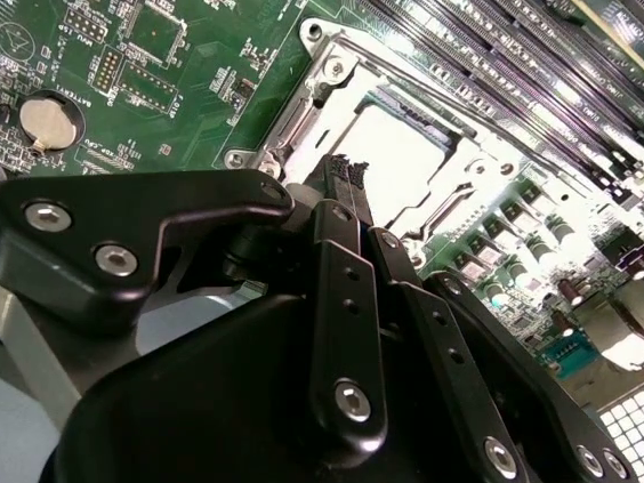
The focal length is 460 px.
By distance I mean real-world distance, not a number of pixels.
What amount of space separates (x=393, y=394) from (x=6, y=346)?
0.069 metres

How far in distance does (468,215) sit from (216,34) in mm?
124

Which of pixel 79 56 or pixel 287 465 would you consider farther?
pixel 79 56

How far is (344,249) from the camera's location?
0.349ft

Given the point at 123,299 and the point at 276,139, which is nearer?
the point at 123,299

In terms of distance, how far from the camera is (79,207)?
0.077 meters

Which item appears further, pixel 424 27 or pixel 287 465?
pixel 424 27

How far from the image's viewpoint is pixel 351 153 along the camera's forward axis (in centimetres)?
17.3

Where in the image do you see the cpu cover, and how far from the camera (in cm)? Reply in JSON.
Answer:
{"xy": [458, 168], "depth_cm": 18.0}

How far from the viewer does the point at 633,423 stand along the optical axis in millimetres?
212

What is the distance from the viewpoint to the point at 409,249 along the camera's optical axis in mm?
201

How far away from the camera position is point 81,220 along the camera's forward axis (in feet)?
0.246

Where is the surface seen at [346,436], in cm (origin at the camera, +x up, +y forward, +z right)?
(-2.7, 6.2, 0.3)

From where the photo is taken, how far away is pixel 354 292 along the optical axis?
0.093 metres

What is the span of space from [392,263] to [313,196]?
3.6cm

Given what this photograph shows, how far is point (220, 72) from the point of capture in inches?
6.33

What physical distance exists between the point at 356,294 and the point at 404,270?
3.1 cm

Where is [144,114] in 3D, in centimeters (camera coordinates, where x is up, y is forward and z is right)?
(4.8, 16.8, -6.7)
